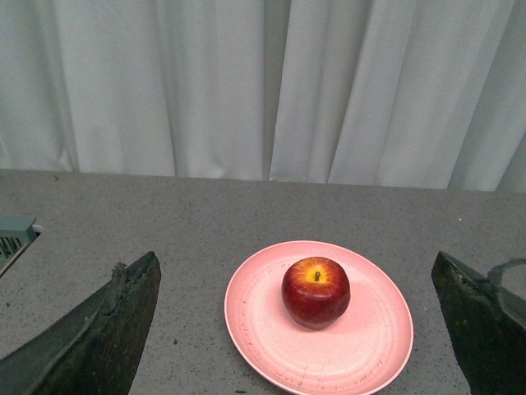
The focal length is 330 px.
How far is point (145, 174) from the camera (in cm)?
71.0
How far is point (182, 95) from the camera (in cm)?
62.1
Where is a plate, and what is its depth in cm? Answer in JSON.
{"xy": [353, 357], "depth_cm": 36.8}
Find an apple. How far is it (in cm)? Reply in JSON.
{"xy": [315, 285], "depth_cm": 36.5}
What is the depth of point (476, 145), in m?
0.68
